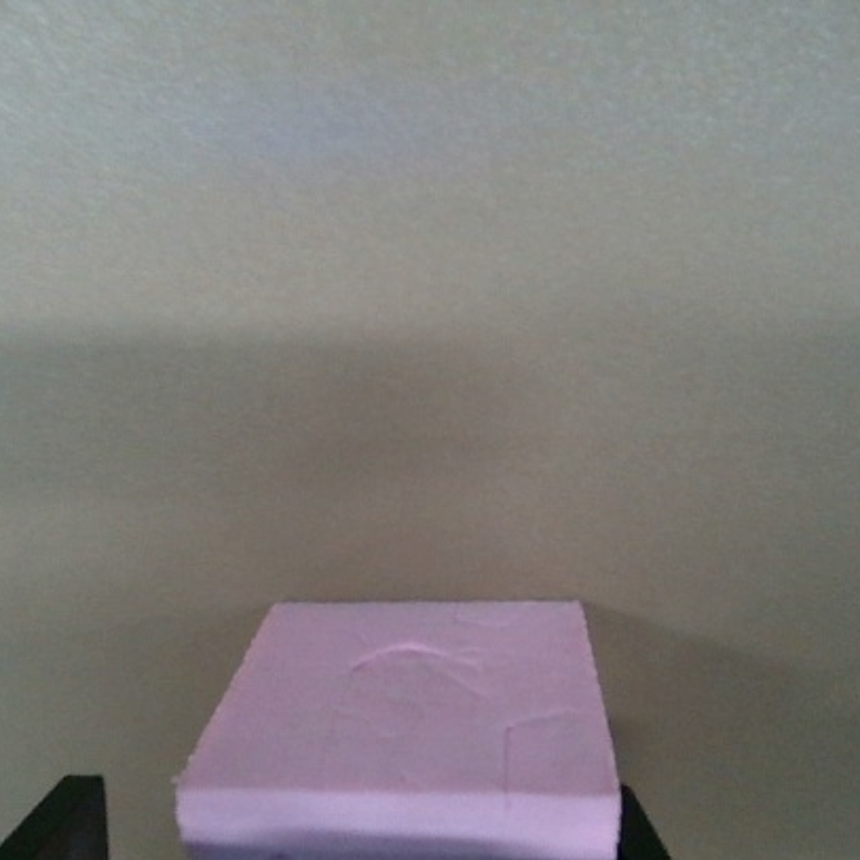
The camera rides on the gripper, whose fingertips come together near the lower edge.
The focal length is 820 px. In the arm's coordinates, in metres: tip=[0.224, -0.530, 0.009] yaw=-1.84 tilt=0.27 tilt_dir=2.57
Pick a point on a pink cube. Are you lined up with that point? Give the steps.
Pink cube: at (394, 761)
Spot straight below the gripper: (359, 771)
Gap right in the picture ≈ 0.013 m
Gap up in the picture ≈ 0.042 m
Picture right, in the arm's axes = (cos(yaw), sin(yaw)) = (cos(-1.84), sin(-1.84)) = (-0.266, -0.964)
Picture up, in the arm's axes = (-sin(yaw), cos(yaw)) = (0.964, -0.266)
Move = gap right * picture right + gap up * picture up = 0.013 * (-0.266, -0.964) + 0.042 * (0.964, -0.266) = (0.037, -0.024) m
New position = tip + move = (0.224, -0.530) + (0.037, -0.024) = (0.261, -0.554) m
Distance to move = sqrt(0.037^2 + (-0.024)^2) = 0.044 m
Lined up (within 0.02 m)? 0.044 >= 0.02, so no
